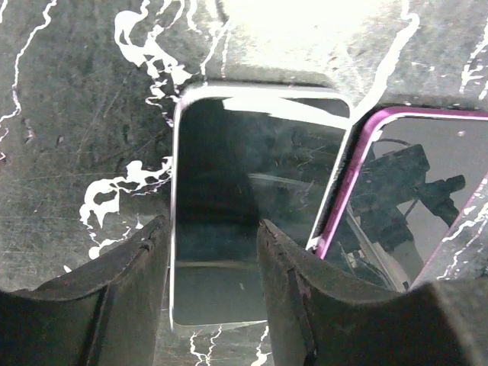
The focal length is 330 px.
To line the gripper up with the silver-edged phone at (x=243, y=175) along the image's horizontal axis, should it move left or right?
right
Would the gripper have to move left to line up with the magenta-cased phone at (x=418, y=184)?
no
